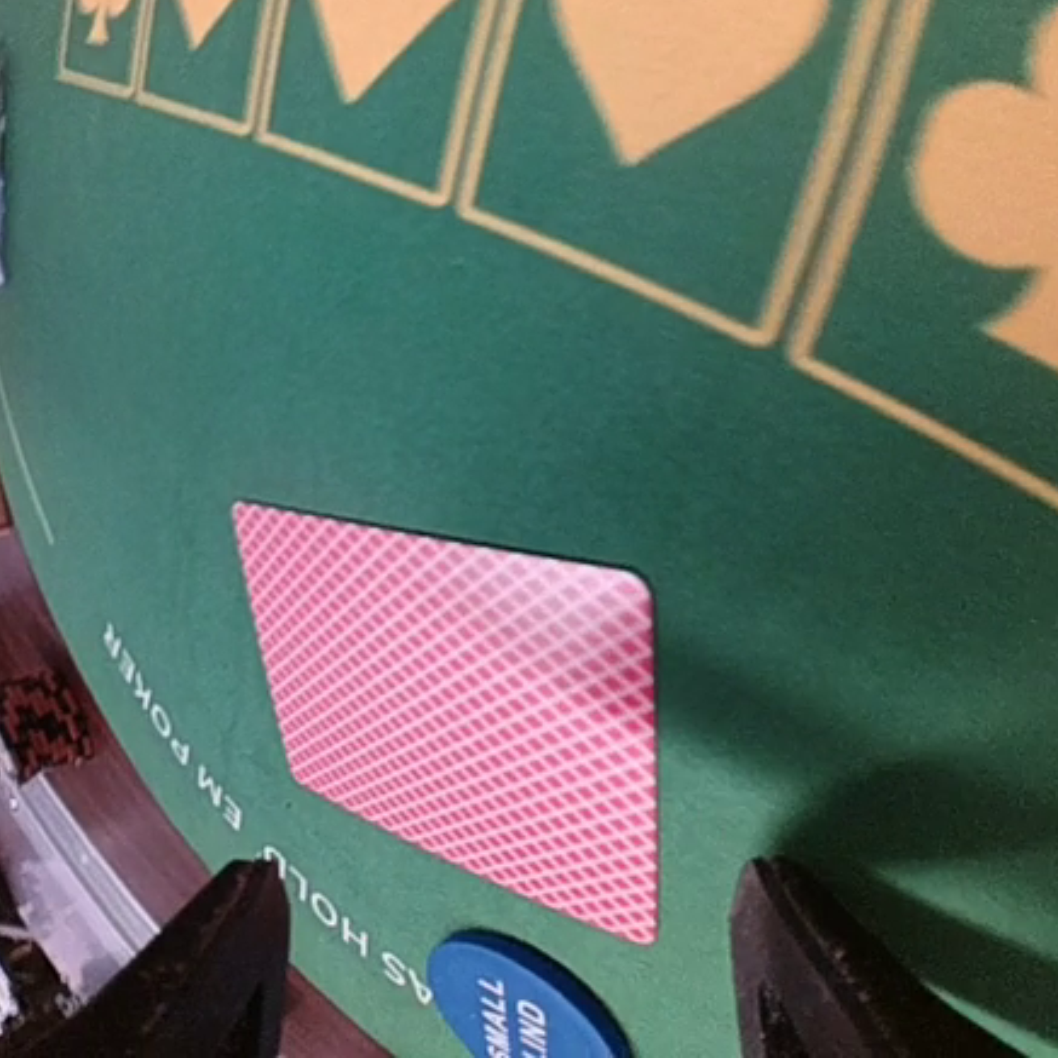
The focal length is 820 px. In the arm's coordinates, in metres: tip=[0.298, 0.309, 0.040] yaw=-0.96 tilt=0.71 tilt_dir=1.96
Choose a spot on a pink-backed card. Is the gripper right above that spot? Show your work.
Pink-backed card: pixel (466, 688)
Where the gripper would land: (611, 821)
Error right in the picture ≈ -0.026 m
Error up in the picture ≈ 0.013 m
Picture right, in the arm's axes = (cos(yaw), sin(yaw)) = (cos(-0.96), sin(-0.96)) = (0.574, -0.819)
Picture up, in the arm's axes = (-sin(yaw), cos(yaw)) = (0.819, 0.574)
Move = error right × picture right + error up × picture up = -0.026 × (0.574, -0.819) + 0.013 × (0.819, 0.574) = (-0.004, 0.029) m
New position = tip + move = (0.298, 0.309) + (-0.004, 0.029) = (0.294, 0.338) m
Length of the move = √((-0.004)² + 0.029²) = 0.029 m
Lined up (within 0.02 m)? 0.029 ≥ 0.02, so no
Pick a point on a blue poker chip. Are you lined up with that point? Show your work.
Blue poker chip: pixel (509, 998)
Where the gripper would land: (611, 821)
Error right in the picture ≈ -0.018 m
Error up in the picture ≈ -0.053 m
Picture right, in the arm's axes = (cos(yaw), sin(yaw)) = (cos(-0.96), sin(-0.96)) = (0.574, -0.819)
Picture up, in the arm's axes = (-sin(yaw), cos(yaw)) = (0.819, 0.574)
Move = error right × picture right + error up × picture up = -0.018 × (0.574, -0.819) + (-0.053) × (0.819, 0.574) = (-0.054, -0.016) m
New position = tip + move = (0.298, 0.309) + (-0.054, -0.016) = (0.244, 0.293) m
Length of the move = √((-0.054)² + (-0.016)²) = 0.056 m
Lined up (within 0.02 m)? 0.056 ≥ 0.02, so no
